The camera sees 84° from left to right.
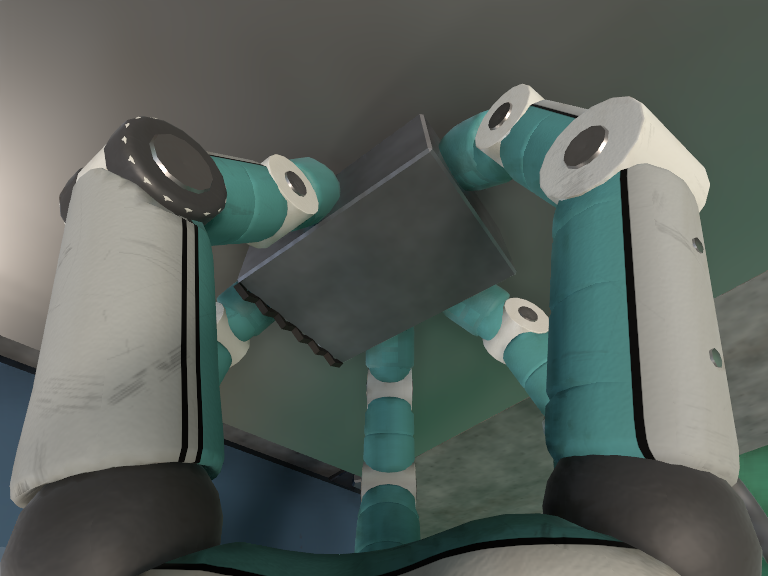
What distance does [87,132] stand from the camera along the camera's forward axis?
12.4cm

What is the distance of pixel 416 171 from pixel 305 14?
47mm

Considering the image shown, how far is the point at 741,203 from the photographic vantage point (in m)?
0.14

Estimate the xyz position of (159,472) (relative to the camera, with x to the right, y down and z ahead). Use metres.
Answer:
(-0.022, 0.018, 0.042)

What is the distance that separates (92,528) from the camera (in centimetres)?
3.7

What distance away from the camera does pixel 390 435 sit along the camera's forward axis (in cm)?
14.4

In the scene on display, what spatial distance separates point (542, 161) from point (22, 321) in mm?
203

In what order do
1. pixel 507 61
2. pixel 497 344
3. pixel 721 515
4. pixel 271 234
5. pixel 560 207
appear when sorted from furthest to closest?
pixel 497 344 → pixel 507 61 → pixel 271 234 → pixel 560 207 → pixel 721 515

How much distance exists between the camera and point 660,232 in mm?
52

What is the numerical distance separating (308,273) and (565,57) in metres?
0.09

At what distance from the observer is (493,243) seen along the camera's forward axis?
0.12 metres

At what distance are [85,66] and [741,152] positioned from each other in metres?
0.19

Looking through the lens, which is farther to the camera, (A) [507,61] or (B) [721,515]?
(A) [507,61]

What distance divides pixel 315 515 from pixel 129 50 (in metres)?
0.34

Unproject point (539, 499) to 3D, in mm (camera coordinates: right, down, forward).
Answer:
(156, 213, 430)

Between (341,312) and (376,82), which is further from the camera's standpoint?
(341,312)

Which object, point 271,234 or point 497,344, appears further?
point 497,344

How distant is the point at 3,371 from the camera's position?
10.13 inches

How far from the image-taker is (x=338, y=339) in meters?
0.15

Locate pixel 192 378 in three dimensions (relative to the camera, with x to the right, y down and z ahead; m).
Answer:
(-0.022, 0.010, 0.049)

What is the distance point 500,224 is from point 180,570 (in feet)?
0.44

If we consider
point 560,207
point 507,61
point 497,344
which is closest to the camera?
point 560,207

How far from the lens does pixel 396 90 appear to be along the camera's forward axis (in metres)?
0.12
